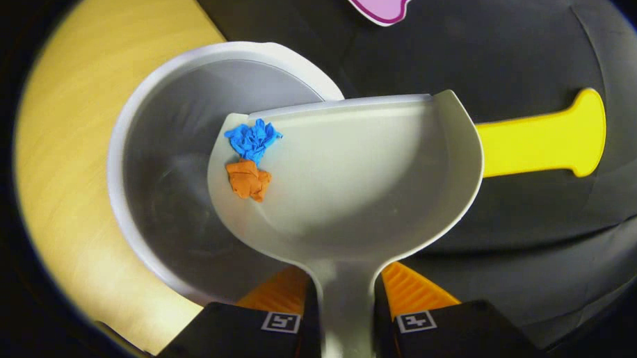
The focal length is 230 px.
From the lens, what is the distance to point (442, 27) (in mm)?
163

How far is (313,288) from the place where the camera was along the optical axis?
0.342 feet

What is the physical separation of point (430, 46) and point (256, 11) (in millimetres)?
290

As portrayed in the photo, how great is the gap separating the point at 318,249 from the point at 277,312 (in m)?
0.075

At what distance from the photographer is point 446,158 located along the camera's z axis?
0.154 metres

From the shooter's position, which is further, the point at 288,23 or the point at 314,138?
the point at 288,23

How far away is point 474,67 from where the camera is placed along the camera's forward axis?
0.178 m

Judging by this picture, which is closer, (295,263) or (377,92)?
(295,263)

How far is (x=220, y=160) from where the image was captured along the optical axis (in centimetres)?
17.3

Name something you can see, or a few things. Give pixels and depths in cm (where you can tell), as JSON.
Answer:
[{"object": "orange crumpled scrap", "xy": [247, 180], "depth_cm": 17.2}, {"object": "blue crumpled scrap", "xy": [252, 140], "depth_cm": 18.7}, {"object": "yellow wooden bench", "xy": [74, 114]}]

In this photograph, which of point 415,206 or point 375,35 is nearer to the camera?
point 415,206

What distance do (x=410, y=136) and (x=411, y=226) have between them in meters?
0.081

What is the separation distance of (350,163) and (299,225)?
0.221 ft

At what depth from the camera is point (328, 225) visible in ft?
0.534

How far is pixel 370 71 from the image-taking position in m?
0.265

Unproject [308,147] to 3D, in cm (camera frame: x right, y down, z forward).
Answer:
(-0.9, -3.0, 18.3)

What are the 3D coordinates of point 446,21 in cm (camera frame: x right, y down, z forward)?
(13.6, -19.8, 15.4)

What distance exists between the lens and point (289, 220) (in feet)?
0.556
